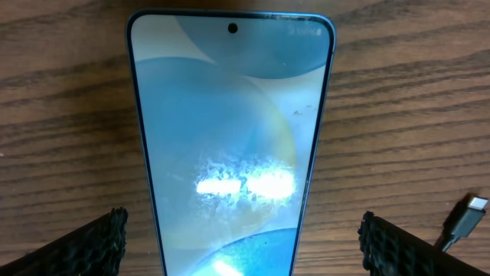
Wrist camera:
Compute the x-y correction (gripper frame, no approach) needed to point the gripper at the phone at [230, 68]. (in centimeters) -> It's 0.5cm left and 5.5cm up in the gripper's frame.
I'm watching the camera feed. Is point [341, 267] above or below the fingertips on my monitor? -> Point [341, 267] appears below the fingertips in the shot.
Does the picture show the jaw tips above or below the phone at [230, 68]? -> The jaw tips appear below the phone at [230, 68] in the picture.
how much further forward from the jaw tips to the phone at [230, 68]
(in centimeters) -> 2.1cm more.
